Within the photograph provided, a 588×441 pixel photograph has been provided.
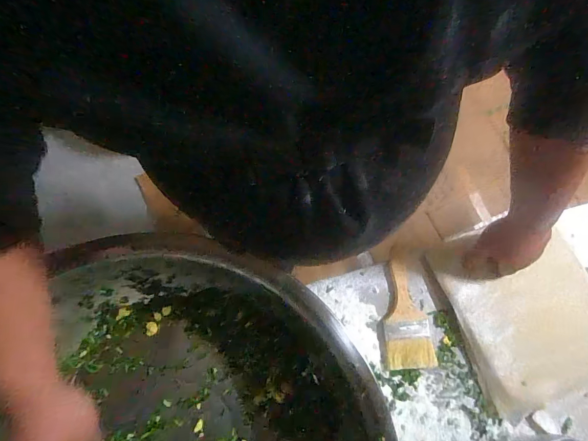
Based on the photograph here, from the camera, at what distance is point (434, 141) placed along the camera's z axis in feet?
1.176

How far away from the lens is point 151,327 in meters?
0.561

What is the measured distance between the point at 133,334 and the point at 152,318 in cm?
3.5

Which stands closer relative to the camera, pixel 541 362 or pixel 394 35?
pixel 394 35

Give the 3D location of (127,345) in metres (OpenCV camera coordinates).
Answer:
(-0.261, 0.196, 0.555)

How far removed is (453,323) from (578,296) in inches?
8.46

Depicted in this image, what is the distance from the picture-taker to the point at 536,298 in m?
0.554

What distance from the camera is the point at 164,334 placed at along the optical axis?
56.0 cm

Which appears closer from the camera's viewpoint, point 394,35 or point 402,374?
point 394,35

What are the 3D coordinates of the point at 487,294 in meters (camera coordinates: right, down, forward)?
(0.312, 0.120, 0.553)

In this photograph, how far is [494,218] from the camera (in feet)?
1.628

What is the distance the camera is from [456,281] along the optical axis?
0.563 metres

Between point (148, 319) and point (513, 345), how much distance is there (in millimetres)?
572

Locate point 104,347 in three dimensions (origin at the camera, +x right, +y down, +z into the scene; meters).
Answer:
(-0.293, 0.197, 0.551)

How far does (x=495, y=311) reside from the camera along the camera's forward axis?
54.6 centimetres

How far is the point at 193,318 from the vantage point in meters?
0.559

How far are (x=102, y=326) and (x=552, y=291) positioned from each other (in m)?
0.722

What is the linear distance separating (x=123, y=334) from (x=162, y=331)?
5.9 cm

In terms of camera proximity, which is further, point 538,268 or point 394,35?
point 538,268

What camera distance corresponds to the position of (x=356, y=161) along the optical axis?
382mm

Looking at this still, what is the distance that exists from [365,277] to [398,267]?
0.193 ft
